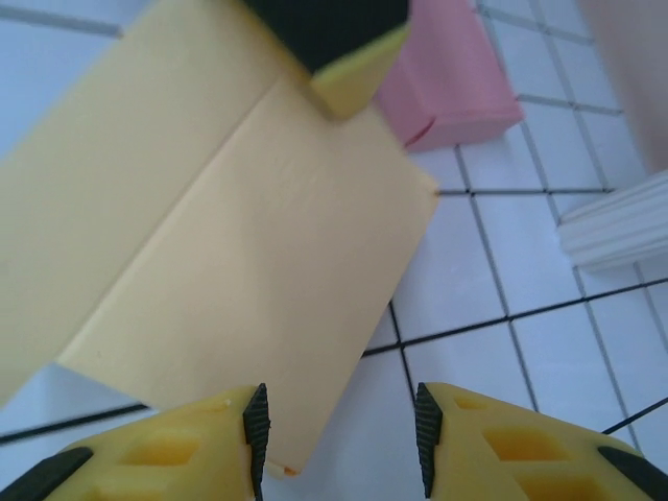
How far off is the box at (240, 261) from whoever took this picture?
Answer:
136 mm.
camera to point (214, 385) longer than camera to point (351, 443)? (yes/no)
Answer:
No.
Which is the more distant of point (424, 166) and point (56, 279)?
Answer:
Point (424, 166).
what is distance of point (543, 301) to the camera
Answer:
323 mm.
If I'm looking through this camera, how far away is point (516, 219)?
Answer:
337 mm.
